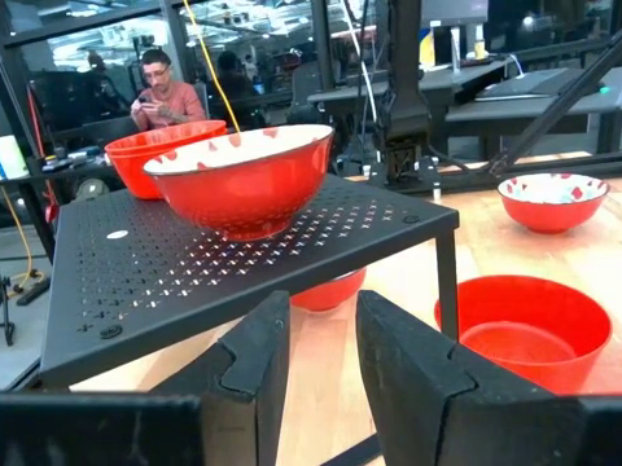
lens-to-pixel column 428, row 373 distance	66 mm
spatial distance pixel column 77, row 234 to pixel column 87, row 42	2475 mm
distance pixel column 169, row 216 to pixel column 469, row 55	1524 mm
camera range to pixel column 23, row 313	1906 mm
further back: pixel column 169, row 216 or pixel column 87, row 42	pixel column 87, row 42
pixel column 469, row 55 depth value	1543 mm
